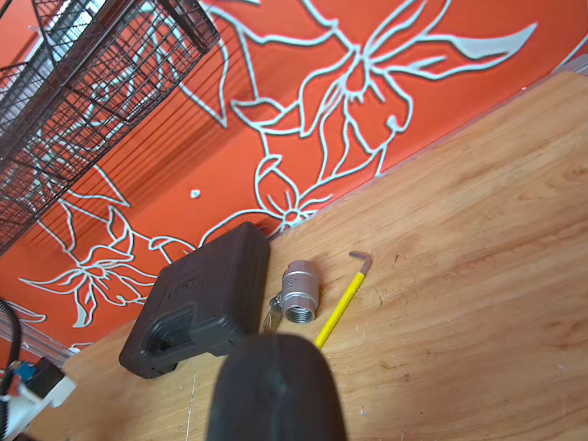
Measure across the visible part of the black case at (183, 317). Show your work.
Actual size ≈ 25.7 cm
Edges: (120, 354), (266, 270)
Size in pixels = √((266 - 120)² + (354 - 270)²) = 168 px
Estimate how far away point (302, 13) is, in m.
0.38
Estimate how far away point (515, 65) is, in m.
0.40
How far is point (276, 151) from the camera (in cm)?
48.1
